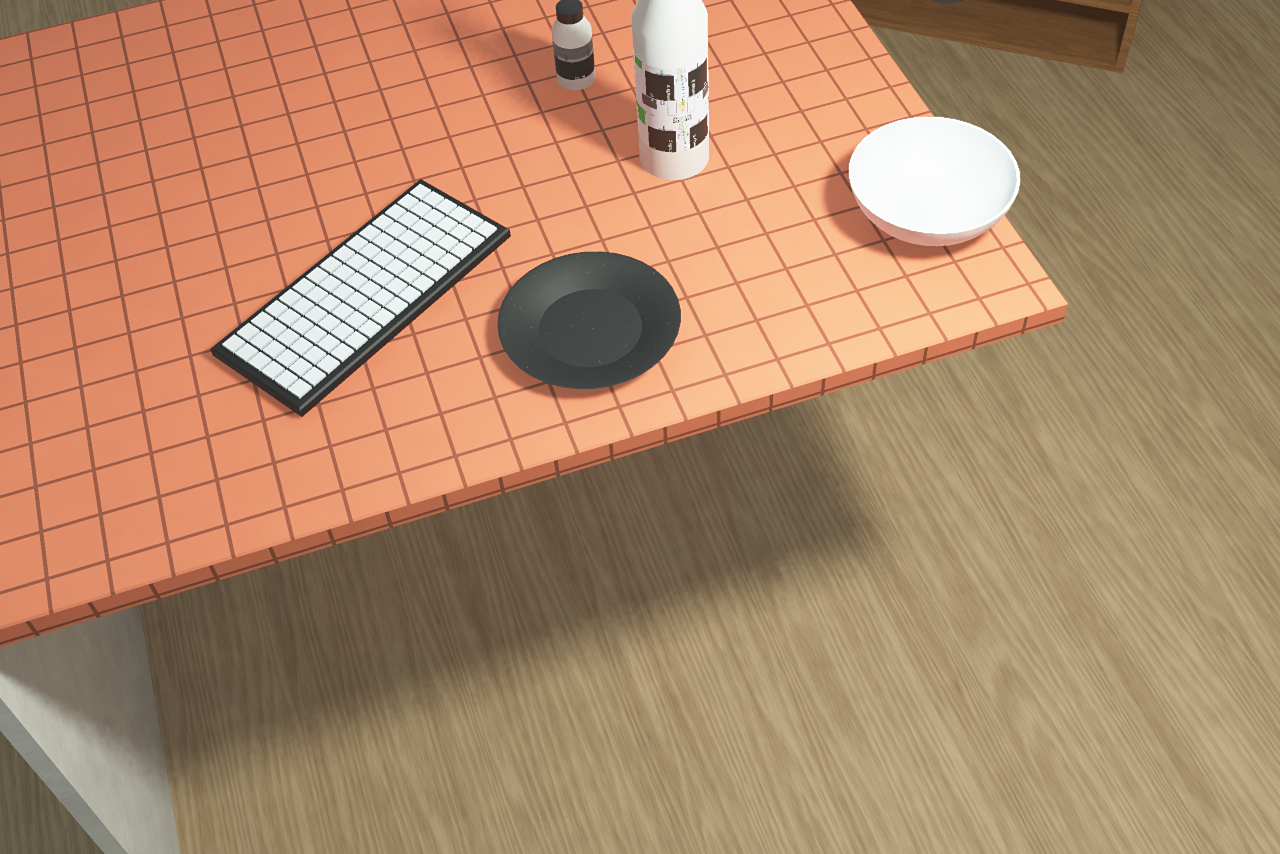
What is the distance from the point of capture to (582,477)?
2280 millimetres

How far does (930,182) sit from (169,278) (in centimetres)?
80.6

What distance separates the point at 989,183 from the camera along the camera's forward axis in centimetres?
157.3

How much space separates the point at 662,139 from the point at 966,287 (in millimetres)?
352

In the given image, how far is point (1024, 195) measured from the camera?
2.602 m

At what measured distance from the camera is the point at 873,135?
5.174 ft

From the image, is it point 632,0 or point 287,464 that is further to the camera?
point 632,0

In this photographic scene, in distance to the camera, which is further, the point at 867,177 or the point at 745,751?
the point at 745,751

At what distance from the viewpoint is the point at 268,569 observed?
2.205 meters

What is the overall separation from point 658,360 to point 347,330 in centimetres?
31.2

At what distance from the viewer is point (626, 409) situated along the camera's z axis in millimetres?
1438

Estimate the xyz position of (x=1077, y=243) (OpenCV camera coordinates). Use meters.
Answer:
(0.733, -0.308, 2.528)

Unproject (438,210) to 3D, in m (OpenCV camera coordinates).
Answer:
(-0.213, -0.229, 1.595)

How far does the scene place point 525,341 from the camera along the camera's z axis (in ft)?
4.863

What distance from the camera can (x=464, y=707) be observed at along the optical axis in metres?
2.053

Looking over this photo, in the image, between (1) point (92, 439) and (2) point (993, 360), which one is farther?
(2) point (993, 360)

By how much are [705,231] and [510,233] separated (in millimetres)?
204
